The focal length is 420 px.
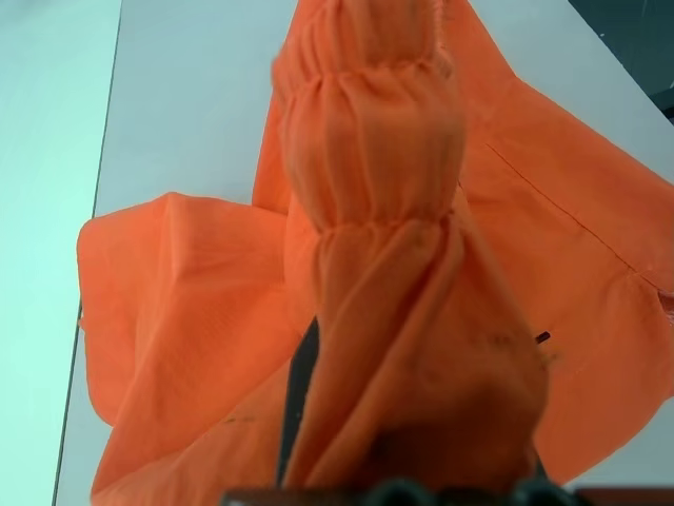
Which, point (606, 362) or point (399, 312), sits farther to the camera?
point (606, 362)

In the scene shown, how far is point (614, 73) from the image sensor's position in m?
0.26

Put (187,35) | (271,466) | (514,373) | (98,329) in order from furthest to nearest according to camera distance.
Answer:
(187,35) → (98,329) → (271,466) → (514,373)

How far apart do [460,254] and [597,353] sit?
0.446ft

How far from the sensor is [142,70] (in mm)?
432

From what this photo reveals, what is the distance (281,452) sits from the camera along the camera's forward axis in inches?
2.73

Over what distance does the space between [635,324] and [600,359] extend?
2.1 centimetres

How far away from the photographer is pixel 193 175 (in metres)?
0.34

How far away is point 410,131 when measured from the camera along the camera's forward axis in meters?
0.07

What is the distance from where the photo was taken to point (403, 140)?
6.9 centimetres

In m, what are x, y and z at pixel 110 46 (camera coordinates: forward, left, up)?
(0.471, 0.255, 0.231)

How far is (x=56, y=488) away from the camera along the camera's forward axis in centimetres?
25.9

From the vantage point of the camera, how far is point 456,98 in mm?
76

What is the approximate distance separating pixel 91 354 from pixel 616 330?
9.80 inches

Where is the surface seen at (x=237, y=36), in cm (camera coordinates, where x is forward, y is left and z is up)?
(40.4, 9.5, 20.9)

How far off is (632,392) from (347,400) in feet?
0.49

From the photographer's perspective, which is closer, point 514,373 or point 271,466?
point 514,373

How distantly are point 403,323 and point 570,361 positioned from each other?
0.14m

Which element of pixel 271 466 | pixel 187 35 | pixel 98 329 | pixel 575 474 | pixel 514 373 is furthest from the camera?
pixel 187 35

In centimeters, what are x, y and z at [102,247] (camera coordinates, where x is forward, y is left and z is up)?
(22.6, 12.6, 0.2)

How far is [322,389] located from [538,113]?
0.691 feet

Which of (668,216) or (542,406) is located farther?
(668,216)

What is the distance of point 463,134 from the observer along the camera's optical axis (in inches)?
3.13
